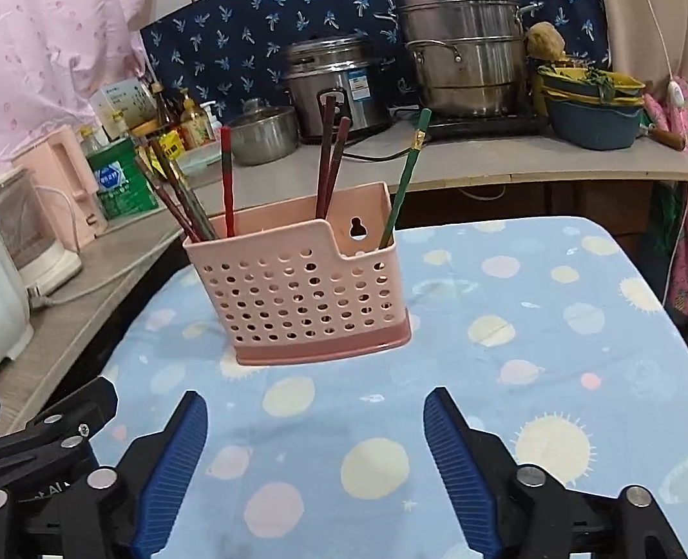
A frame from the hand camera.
**Question:** Determine whether point (x=319, y=489) is positioned farther from the camera than point (x=105, y=403). Yes or no?
**Answer:** Yes

**Question:** Looking at this photo, what's the depth of point (x=24, y=168), in inches?
**Answer:** 20.0

**Question:** how far away is point (x=384, y=516) from the camera in this shot
Use inches.
**Answer:** 9.5

**Question:** What's the depth of point (x=163, y=481) in this frame, in inches?
**Answer:** 2.9

